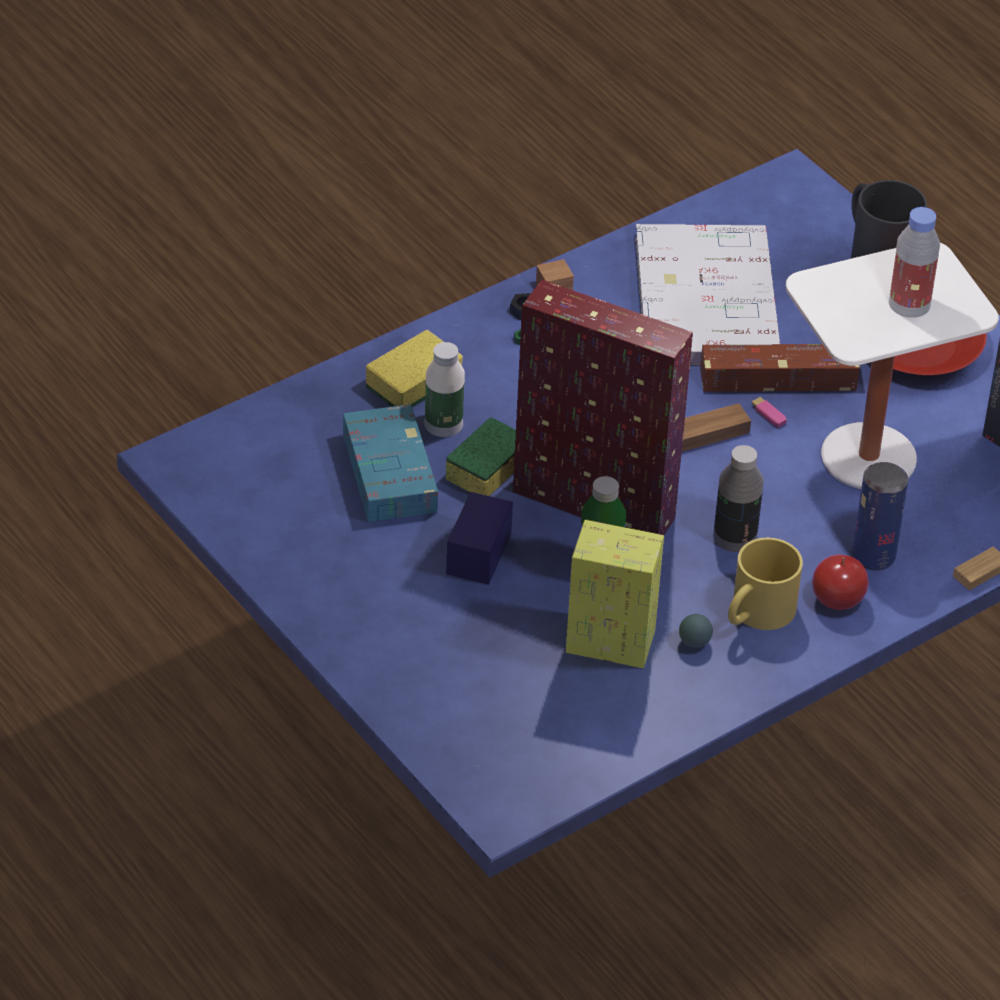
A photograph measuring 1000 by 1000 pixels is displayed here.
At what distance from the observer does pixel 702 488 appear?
4.25 m

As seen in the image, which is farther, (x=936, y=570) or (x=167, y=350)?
(x=167, y=350)

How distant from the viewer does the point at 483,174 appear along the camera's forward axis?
566.9 centimetres

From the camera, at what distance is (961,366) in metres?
4.39

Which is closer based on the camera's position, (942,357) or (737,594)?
(737,594)

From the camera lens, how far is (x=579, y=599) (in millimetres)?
3981

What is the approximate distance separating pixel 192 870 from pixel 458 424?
749 millimetres

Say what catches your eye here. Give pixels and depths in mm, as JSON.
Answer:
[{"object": "book", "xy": [708, 282], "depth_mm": 4492}]

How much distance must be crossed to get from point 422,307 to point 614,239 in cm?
88.8

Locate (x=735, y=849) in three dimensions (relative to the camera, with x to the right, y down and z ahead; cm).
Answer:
(31.6, 46.9, 466.2)

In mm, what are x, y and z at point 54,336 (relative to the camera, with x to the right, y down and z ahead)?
(-686, -252, 5352)

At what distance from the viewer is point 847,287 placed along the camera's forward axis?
4132 mm

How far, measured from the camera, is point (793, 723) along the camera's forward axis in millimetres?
4828

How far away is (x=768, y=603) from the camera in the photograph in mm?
4053

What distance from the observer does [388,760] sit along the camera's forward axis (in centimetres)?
394.3

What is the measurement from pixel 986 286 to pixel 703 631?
164.5cm

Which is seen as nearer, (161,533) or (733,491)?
(733,491)

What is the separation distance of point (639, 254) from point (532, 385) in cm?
48.7
